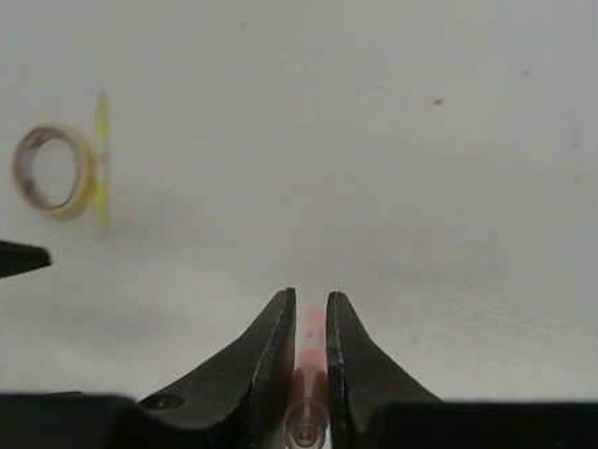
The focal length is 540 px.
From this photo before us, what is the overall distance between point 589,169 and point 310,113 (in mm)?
231

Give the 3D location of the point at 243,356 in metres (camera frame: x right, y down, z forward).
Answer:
(-0.010, 0.024, 0.097)

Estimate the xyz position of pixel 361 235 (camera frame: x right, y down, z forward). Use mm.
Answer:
(50, 9, 426)

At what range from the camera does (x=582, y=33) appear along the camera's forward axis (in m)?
0.424

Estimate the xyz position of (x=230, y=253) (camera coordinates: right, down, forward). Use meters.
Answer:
(-0.057, 0.024, 0.456)

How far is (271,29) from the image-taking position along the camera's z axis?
51.5cm

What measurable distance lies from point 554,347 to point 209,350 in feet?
0.862

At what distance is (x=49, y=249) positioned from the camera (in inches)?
20.13

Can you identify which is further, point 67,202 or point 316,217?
point 67,202

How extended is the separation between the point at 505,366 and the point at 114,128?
1.354 feet

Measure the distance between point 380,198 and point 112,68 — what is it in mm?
313

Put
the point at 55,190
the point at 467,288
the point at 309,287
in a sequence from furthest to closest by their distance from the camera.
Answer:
the point at 55,190, the point at 309,287, the point at 467,288

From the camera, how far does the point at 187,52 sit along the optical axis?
0.535 metres

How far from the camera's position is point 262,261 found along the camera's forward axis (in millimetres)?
444

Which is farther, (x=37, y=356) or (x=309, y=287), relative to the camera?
(x=37, y=356)

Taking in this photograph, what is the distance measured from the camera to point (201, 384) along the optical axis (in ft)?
0.276

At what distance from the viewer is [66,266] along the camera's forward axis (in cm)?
50.0

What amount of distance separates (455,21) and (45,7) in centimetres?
44.5

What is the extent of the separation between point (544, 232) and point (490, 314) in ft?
0.240

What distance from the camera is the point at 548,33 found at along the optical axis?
0.432m

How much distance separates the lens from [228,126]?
495 millimetres

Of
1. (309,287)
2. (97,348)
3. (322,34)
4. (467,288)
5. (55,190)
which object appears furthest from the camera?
(55,190)

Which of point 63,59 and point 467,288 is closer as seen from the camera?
point 467,288
